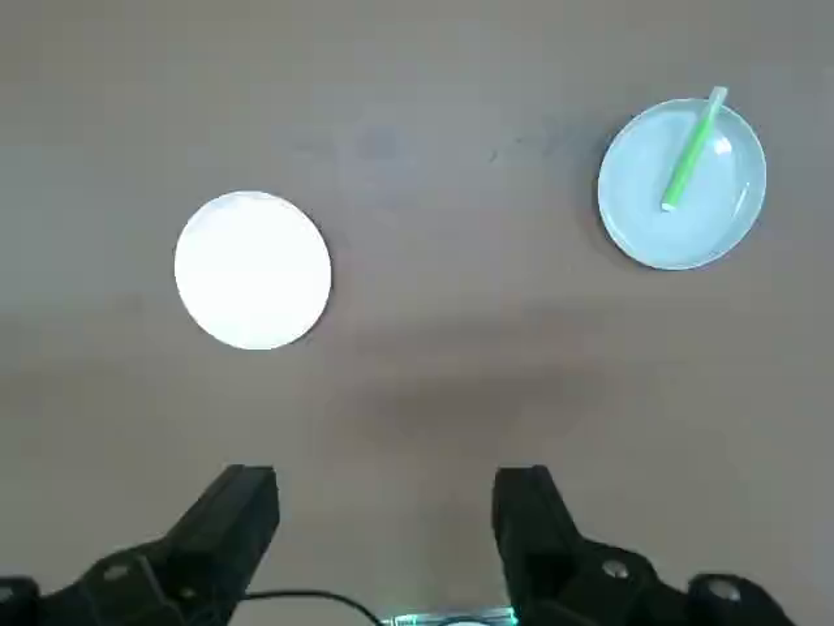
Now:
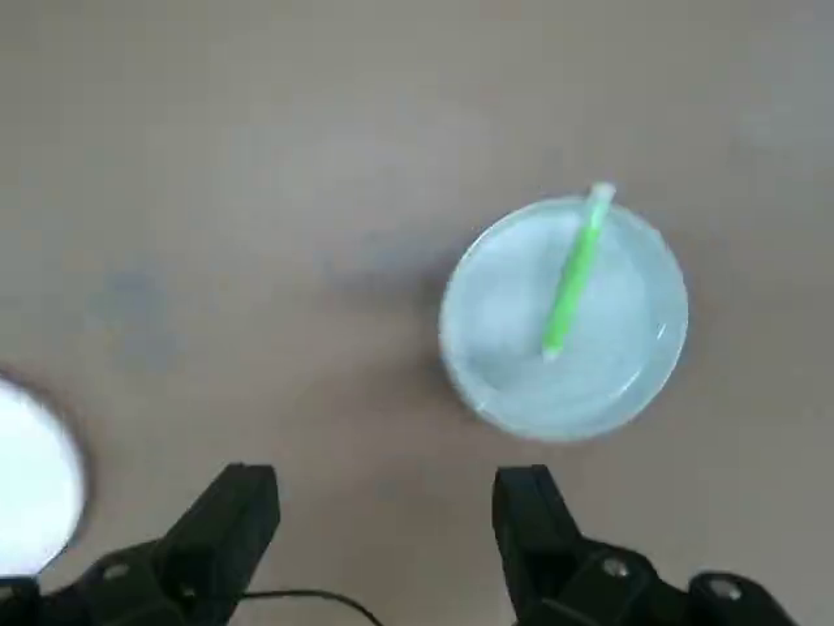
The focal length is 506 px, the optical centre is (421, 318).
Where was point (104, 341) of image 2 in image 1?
[359, 177]
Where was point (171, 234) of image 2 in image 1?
[418, 104]
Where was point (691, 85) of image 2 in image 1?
[785, 30]
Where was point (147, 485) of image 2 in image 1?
[371, 286]
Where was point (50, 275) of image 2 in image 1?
[329, 127]
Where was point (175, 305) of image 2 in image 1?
[413, 155]
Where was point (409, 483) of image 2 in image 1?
[556, 298]
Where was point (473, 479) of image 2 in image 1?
[601, 299]
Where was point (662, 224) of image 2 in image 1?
[752, 128]
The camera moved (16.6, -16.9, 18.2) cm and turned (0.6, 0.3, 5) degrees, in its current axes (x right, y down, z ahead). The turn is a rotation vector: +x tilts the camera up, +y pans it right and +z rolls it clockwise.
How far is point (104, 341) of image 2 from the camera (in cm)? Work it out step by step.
Same point in image 1: (359, 177)
Lens distortion: small
Without the rotation = (359, 177) rotated by (-0.6, -0.3, -5) degrees = (345, 189)
Disparity in x = 345 - 104 = 241 px
Pixels from centre = 345 - 421 = -76 px
Depth = (focal length * move right - pixels from centre * move ahead) / disparity = (506 * 16.6 - (-76) * 18.2) / 241 = (8399.6 - (-1383.2)) / 241 = 9782.8 / 241 = 40.6 cm
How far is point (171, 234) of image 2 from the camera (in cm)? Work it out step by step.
Same point in image 1: (418, 104)
Lens distortion: small
Without the rotation = (418, 104) rotated by (-0.6, -0.3, -5) degrees = (397, 111)
Disparity in x = 397 - 171 = 226 px
Pixels from centre = 397 - 421 = -24 px
Depth = (focal length * move right - pixels from centre * move ahead) / disparity = (506 * 16.6 - (-24) * 18.2) / 226 = (8399.6 - (-436.8)) / 226 = 8836.4 / 226 = 39.1 cm
